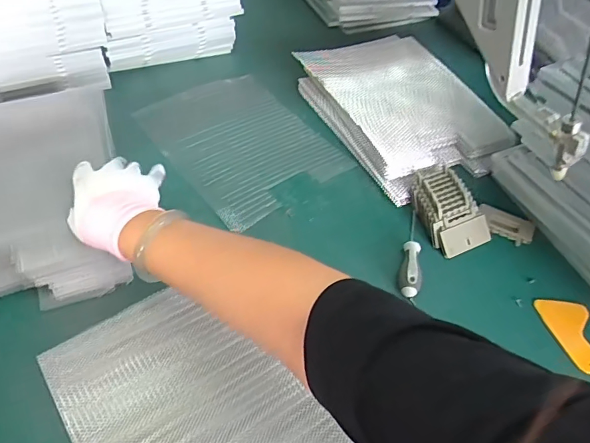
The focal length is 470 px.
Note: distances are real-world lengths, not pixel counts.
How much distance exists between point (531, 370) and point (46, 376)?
48.8 centimetres

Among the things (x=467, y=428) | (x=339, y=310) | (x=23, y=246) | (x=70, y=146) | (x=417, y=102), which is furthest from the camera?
(x=417, y=102)

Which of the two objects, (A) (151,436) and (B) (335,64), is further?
(B) (335,64)

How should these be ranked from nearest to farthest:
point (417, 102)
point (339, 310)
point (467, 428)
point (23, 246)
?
point (467, 428) → point (339, 310) → point (23, 246) → point (417, 102)

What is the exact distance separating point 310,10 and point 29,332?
2.923 feet

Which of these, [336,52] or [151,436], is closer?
[151,436]

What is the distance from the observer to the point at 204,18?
88.3 centimetres

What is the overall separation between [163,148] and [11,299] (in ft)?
1.084

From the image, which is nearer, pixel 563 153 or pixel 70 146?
pixel 563 153

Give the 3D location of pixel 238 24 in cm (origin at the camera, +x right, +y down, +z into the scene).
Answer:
(-12.3, -42.4, 100.9)

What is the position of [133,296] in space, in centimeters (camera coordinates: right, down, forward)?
(-20.3, 9.4, 58.5)

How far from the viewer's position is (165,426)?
0.495 metres

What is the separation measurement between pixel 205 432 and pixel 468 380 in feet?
1.068

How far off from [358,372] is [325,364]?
0.033 meters

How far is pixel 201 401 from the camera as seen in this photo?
50.8 cm

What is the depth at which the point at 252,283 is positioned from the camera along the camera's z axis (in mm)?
389

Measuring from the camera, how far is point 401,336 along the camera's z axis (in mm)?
291

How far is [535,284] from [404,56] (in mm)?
503

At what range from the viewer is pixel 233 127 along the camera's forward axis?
0.827 m

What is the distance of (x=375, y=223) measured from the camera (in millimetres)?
737

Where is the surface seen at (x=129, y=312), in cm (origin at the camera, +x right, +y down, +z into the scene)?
(-20.2, 11.1, 57.2)

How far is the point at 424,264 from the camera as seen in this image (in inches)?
27.65

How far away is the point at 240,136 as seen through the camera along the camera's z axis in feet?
2.660
